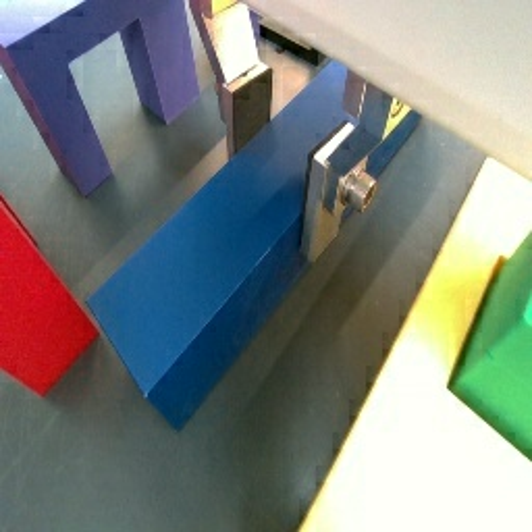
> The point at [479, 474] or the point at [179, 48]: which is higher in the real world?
point at [479, 474]
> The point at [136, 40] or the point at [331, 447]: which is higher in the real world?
point at [136, 40]
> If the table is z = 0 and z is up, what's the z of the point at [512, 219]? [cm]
5.3
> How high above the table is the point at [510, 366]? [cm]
6.8
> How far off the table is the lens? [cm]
13.1
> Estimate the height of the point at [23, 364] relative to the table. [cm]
1.6
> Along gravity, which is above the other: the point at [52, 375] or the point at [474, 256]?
point at [474, 256]
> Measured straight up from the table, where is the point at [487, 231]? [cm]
5.3
